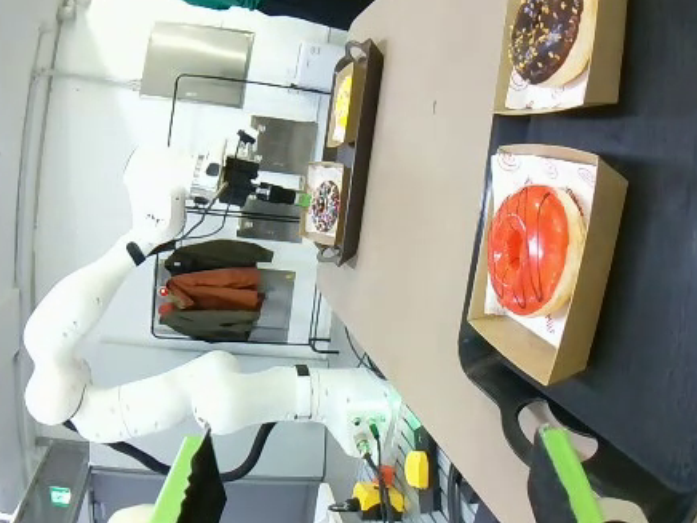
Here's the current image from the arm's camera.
### How far back from the lens is the point at [131, 47]? Measure in m. Answer in JSON.
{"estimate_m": 4.13}

### How far back from the lens is the point at [414, 349]? Measure in m. Answer in JSON.
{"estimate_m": 0.68}

### How far back from the lens is the point at [528, 205]? Measure in m. Answer in JSON.
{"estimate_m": 0.39}

